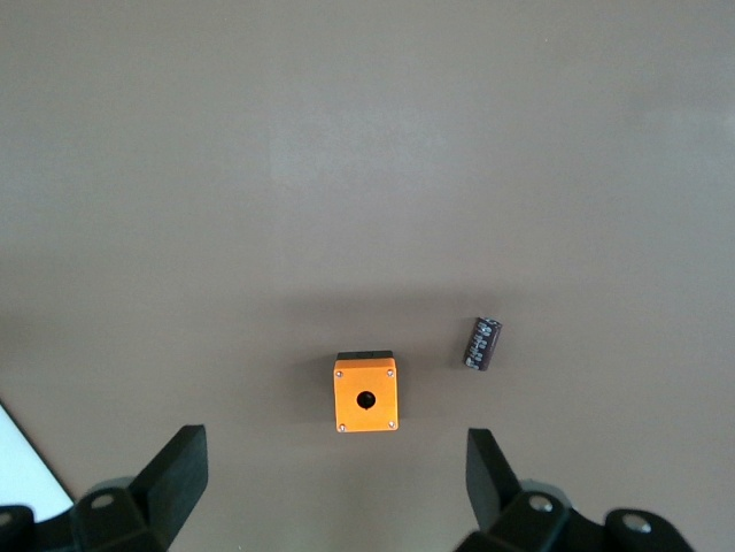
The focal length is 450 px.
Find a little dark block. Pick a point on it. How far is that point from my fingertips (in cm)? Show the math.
Where the fingertips would meet: pixel (341, 439), depth ≈ 16.4 cm
Little dark block: pixel (485, 343), depth ≈ 54.2 cm
Ahead = object depth - fingertip depth = 54.2 - 16.4 = 37.8 cm
Right of the fingertips ≈ 15.1 cm
Down from the fingertips ≈ 2.0 cm
Total distance = √(ahead² + right² + down²) = √(37.8² + 15.1² + 2.0²) = 40.8 cm
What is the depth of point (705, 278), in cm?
55.8
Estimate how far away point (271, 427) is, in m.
0.59
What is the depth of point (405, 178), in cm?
53.6
